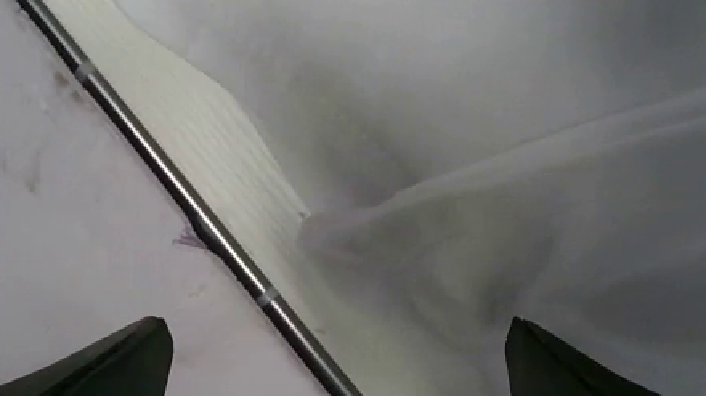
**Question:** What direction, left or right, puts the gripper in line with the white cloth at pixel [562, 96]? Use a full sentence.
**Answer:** The white cloth at pixel [562, 96] lies to the gripper's right.

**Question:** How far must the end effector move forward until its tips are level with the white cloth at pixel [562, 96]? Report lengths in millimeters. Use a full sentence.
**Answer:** The white cloth at pixel [562, 96] lies ahead of the gripper tips, along the gripper axis, by 17mm.

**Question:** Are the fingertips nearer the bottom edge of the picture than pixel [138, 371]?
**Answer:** No.

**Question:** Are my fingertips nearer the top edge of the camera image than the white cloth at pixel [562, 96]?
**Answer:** No.

